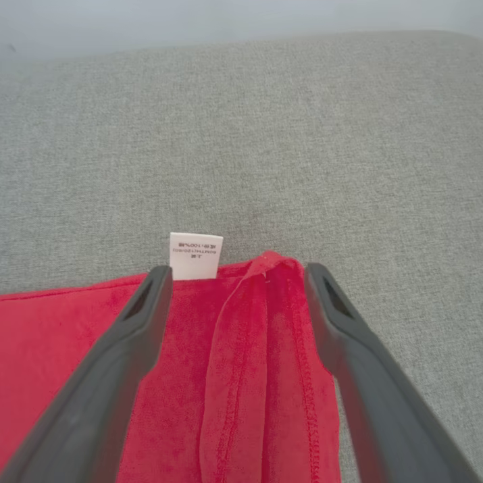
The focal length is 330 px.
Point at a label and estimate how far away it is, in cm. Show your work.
Location: (196, 254)
Opposite edges: (169, 256), (219, 258)
Apparent size = √((219 - 169)² + (258 - 256)²) = 50 px
Real size ≈ 2.6 cm
Distance = focal length × real size / apparent size = 330 × 2.6 / 50 = 17.2 cm
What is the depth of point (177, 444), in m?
0.161
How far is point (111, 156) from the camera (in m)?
0.218
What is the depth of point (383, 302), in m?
0.191
